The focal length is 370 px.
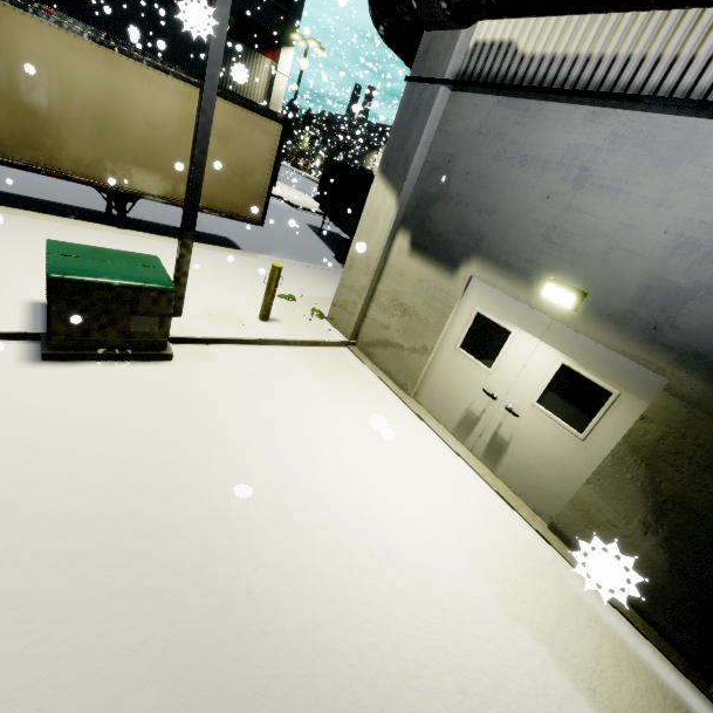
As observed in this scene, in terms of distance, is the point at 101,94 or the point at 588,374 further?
the point at 101,94

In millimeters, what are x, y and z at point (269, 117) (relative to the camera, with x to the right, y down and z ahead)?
(-2186, -6027, 9571)

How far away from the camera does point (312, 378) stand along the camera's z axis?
655 cm

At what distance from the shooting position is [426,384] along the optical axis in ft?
22.7

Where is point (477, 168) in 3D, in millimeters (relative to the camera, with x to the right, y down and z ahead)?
(1926, -3001, 6012)

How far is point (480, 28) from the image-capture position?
5966 millimetres

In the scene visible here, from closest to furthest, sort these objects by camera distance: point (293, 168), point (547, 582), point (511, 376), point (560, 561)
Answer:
point (547, 582), point (560, 561), point (511, 376), point (293, 168)

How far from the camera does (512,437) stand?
5638 mm

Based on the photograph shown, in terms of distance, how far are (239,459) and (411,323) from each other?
13.3 feet

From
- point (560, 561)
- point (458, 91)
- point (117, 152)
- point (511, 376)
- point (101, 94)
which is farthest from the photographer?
point (117, 152)

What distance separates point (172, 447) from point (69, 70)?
7.97 meters

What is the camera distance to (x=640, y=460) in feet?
14.3

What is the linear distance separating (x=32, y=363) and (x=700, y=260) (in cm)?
769

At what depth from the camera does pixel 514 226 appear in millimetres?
5533

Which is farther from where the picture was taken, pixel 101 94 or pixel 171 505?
pixel 101 94

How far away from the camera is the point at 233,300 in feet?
26.2

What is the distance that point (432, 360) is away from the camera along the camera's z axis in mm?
6801

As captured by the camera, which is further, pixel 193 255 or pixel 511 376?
pixel 193 255

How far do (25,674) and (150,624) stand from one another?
0.68 m

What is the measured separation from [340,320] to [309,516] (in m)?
5.11

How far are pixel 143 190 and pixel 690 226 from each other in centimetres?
1023

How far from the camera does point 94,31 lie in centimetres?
722

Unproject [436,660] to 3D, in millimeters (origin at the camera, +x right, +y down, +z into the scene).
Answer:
(682, 2607, 3163)
